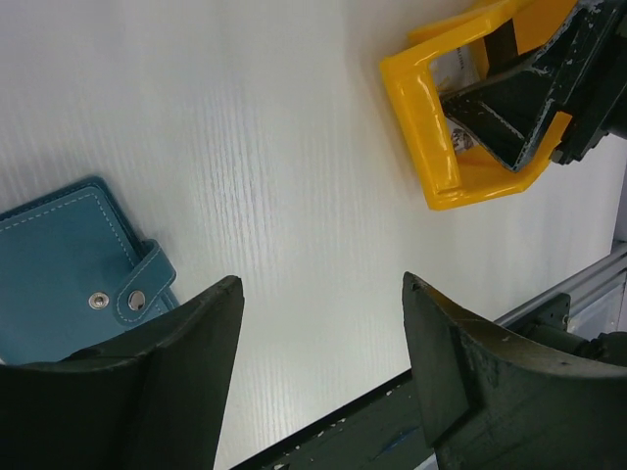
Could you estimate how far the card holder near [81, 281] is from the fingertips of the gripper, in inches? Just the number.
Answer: 4.8
